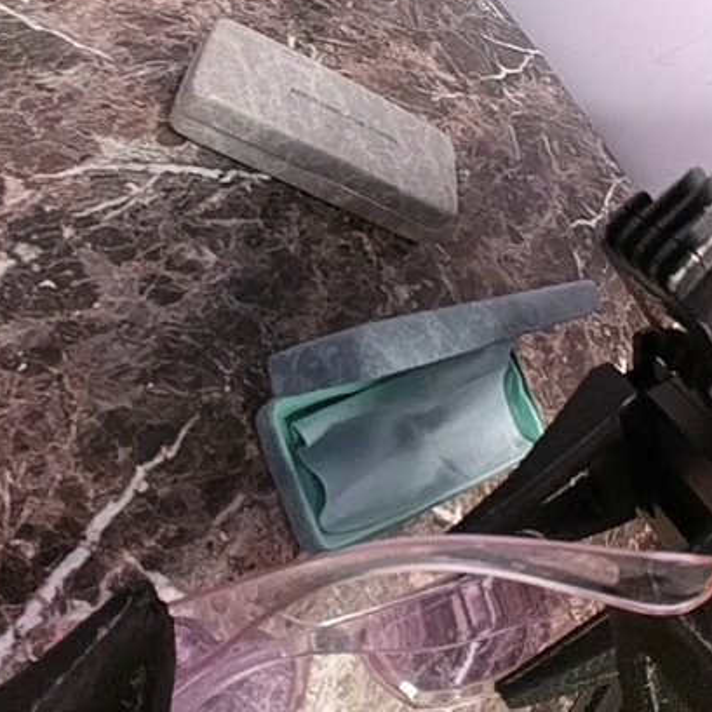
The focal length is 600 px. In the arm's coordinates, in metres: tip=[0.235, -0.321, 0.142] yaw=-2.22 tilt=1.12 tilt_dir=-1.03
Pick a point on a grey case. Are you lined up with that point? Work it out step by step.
Grey case: at (267, 107)
Spot straight below the gripper: (169, 613)
Error right in the image: about -0.002 m
Error up in the image: about 0.217 m
Image right, in the arm's axes = (cos(yaw), sin(yaw)) = (cos(-2.22), sin(-2.22)) = (-0.605, -0.797)
Image up, in the arm's axes = (-sin(yaw), cos(yaw)) = (0.797, -0.605)
Move = error right * image right + error up * image up = -0.002 * (-0.605, -0.797) + 0.217 * (0.797, -0.605) = (0.174, -0.130) m
New position = tip + move = (0.235, -0.321) + (0.174, -0.130) = (0.409, -0.451) m
Length of the move = sqrt(0.174^2 + (-0.130)^2) = 0.217 m
Lined up (within 0.02 m)? 0.217 >= 0.02, so no
